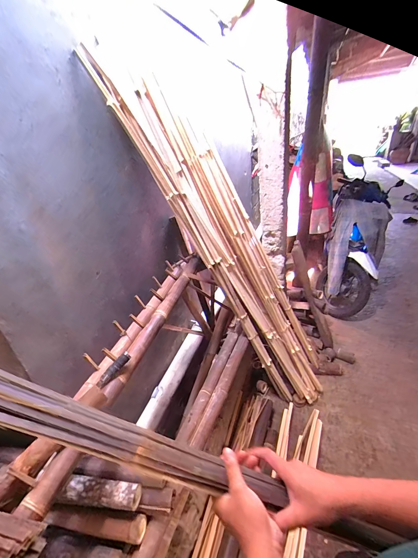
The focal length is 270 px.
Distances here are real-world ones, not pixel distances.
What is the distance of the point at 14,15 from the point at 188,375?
210.7 centimetres

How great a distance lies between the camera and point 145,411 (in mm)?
1475

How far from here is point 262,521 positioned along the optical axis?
1.211 ft

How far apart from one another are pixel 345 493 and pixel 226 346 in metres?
1.144

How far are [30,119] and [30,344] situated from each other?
71.2 cm

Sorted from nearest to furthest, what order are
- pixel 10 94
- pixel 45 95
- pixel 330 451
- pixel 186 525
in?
pixel 10 94, pixel 45 95, pixel 186 525, pixel 330 451

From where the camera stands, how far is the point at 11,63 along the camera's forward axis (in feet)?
2.435

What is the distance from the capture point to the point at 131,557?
79.5 centimetres

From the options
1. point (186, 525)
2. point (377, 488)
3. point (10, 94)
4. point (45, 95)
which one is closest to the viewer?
point (377, 488)

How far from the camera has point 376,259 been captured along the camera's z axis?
83.89 inches

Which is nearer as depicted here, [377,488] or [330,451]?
[377,488]

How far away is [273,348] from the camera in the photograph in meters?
1.553

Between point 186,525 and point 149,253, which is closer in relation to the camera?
point 186,525

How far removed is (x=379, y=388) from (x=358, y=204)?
133.9cm

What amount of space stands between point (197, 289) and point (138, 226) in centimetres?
58.8

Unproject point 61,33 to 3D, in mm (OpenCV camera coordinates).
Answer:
(-469, -778, 841)

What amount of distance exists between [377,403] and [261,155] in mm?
1603

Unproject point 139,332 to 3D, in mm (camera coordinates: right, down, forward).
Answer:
(-283, 216, 1081)

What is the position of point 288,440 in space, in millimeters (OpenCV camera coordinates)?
(433, 880, 1450)

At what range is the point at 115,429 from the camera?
44.4 centimetres

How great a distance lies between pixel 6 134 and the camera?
0.758m

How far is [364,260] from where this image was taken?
208.8cm

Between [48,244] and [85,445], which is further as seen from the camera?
[48,244]
